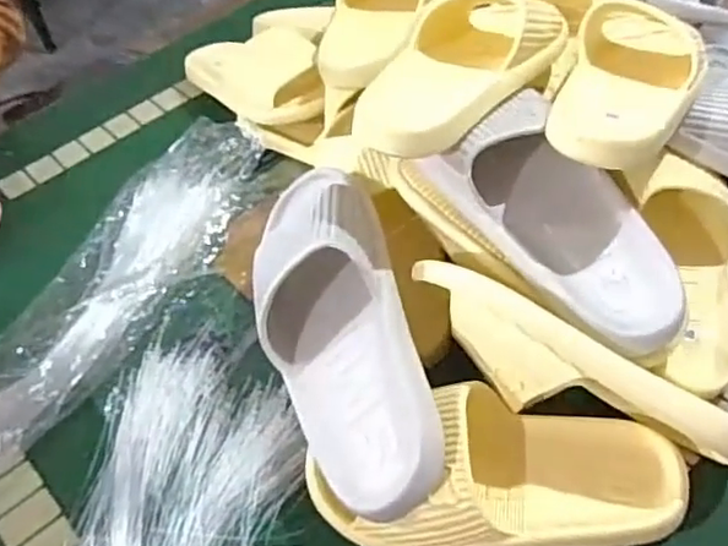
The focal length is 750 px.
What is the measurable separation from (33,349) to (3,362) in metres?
0.027

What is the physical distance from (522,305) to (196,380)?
28.2 centimetres

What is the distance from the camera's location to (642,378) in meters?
0.466

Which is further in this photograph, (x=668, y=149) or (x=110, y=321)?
(x=110, y=321)

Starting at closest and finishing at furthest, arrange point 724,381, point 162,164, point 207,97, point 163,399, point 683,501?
point 683,501 → point 724,381 → point 163,399 → point 162,164 → point 207,97

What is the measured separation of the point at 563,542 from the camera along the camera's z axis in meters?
0.481

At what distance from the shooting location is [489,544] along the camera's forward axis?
1.585ft

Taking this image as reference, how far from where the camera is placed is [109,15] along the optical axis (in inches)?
101.48

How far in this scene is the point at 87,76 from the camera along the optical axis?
37.15 inches

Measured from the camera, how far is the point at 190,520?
0.532 m

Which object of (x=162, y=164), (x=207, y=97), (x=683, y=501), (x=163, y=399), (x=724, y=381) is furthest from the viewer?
(x=207, y=97)

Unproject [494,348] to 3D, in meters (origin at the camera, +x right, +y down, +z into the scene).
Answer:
(0.087, 0.050, 0.492)

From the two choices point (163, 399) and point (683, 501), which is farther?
point (163, 399)

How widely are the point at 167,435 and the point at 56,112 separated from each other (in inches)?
20.53

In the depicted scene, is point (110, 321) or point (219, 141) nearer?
point (110, 321)

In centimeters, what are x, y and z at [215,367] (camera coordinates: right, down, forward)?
(-11.8, 7.6, 62.8)

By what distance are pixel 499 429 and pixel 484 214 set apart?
153mm

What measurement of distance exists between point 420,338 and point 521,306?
5.04 inches

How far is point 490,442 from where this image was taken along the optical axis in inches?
20.74

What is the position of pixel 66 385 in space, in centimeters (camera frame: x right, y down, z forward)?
(-22.8, 8.6, 62.1)

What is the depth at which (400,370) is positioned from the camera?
19.21 inches

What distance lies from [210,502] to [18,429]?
6.63 inches

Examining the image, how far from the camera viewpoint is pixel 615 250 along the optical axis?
0.510m
